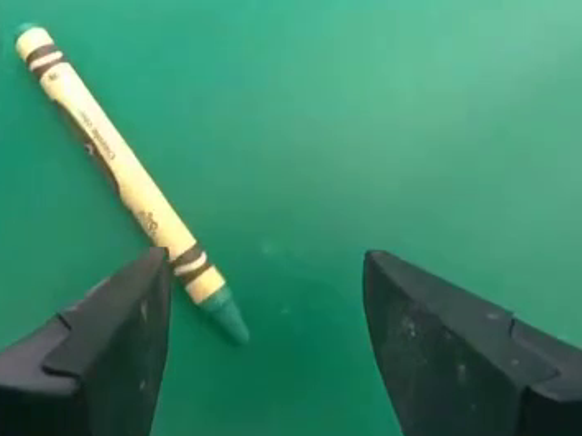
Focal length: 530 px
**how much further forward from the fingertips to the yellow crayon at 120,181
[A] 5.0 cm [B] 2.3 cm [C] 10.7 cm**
B

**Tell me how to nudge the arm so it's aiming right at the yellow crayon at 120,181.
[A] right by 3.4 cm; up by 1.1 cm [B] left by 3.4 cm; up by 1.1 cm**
B

